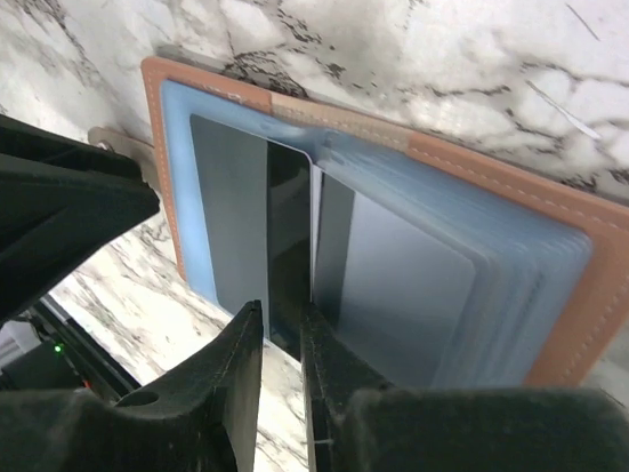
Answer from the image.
Swinging the camera left or right would put the card holder at 563,258 farther from the centre of view. Which is it? Return JSON.
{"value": "left"}
Suppose another picture is butted against this photo's left edge. Is the card holder at 563,258 nearer that shared border than the opposite edge? Return JSON.
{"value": "no"}
